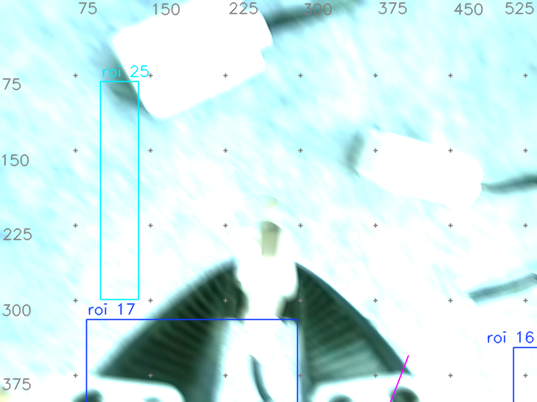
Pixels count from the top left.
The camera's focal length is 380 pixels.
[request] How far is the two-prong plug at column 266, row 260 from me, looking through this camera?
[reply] It's about 4.4 in away.
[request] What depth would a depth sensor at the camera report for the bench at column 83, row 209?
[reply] 6.1 in, roughly.
